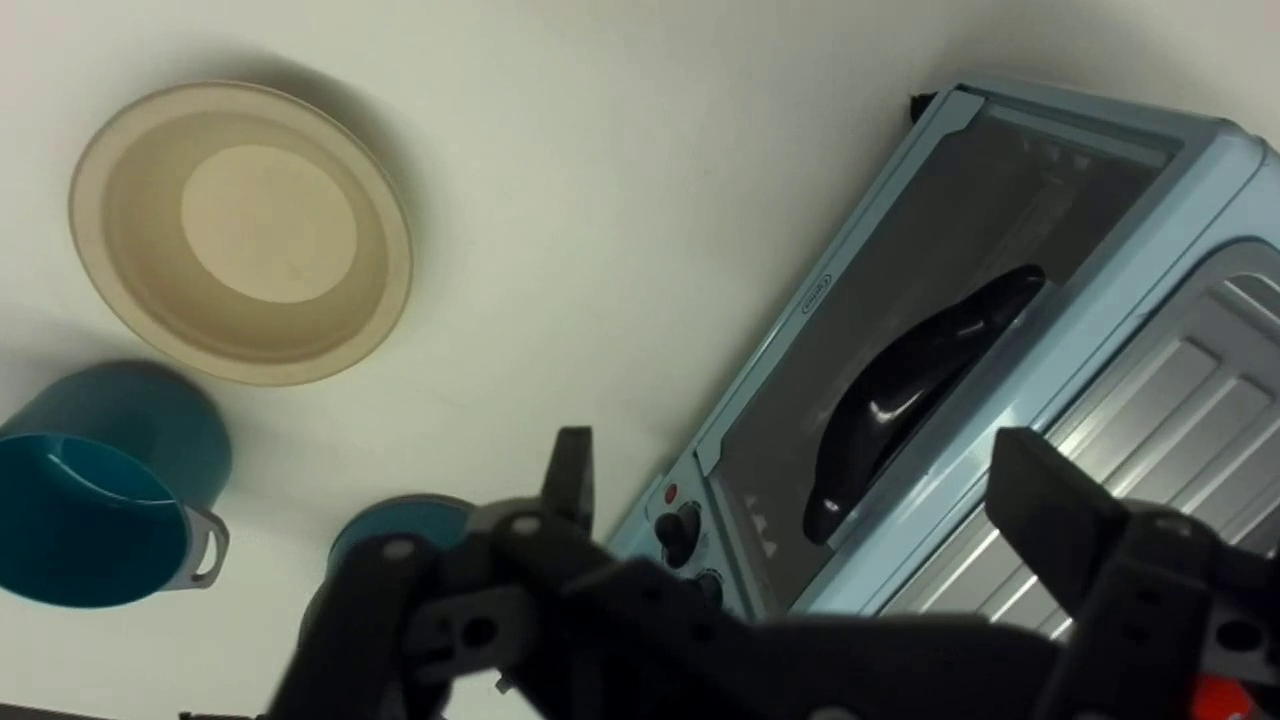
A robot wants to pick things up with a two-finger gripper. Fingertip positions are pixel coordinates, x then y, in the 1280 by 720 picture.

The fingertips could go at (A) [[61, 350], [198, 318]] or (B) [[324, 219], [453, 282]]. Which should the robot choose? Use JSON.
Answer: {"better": "B", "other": "finger_hits_object"}

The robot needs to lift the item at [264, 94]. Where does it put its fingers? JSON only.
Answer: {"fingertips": [[109, 97], [204, 179]]}

